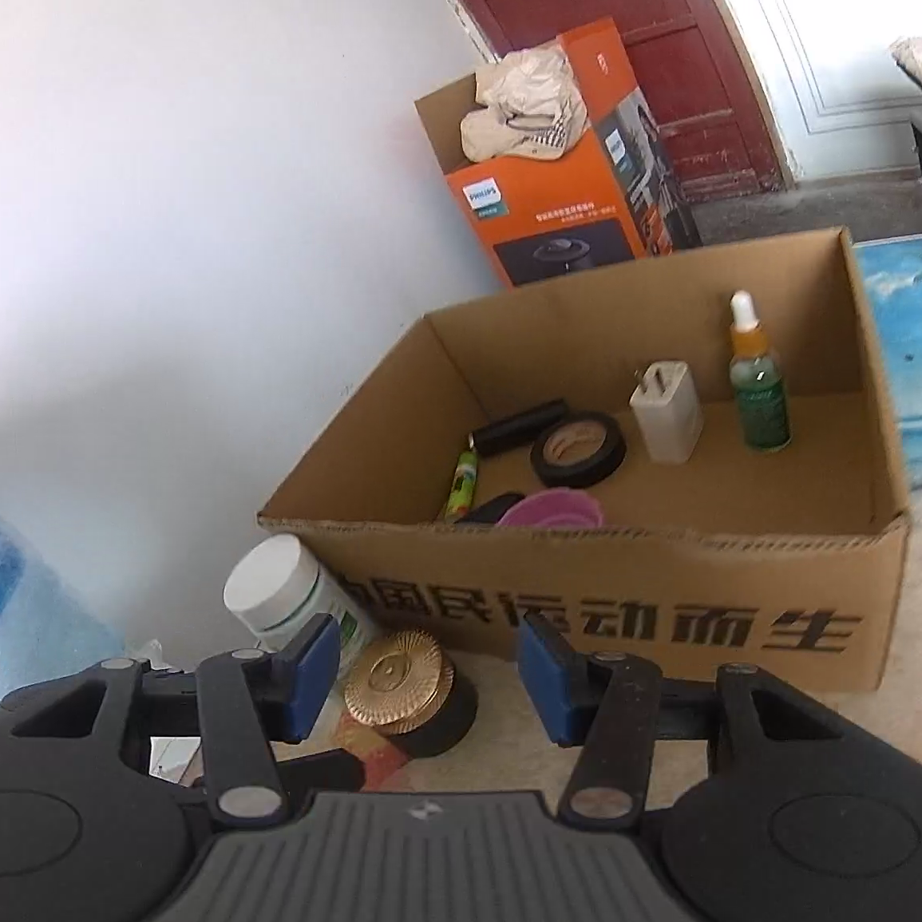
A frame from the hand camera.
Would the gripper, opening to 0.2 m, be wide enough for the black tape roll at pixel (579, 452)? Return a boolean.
true
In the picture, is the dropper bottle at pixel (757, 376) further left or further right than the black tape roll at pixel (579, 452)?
right
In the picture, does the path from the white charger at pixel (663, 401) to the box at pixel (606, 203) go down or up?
up
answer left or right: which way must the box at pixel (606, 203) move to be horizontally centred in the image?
left
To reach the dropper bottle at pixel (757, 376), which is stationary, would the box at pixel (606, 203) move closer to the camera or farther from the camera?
closer
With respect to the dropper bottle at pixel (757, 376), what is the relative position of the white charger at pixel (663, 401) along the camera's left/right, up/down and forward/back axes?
left 0.044 m, then down 0.011 m, then forward 0.036 m
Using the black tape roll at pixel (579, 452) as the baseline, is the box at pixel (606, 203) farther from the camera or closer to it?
farther
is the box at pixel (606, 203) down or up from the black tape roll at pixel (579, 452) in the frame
up
